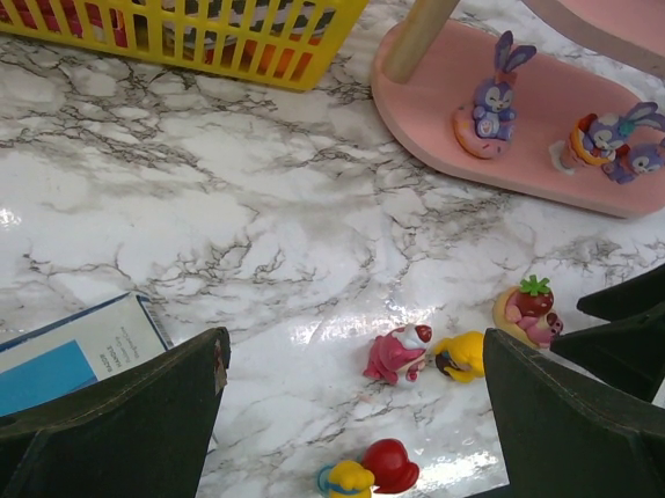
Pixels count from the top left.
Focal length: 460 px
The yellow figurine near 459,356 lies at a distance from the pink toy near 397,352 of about 57 mm.
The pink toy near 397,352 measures 41 mm across.
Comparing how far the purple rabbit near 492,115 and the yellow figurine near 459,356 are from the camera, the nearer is the yellow figurine.
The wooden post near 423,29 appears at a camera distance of 366 mm.
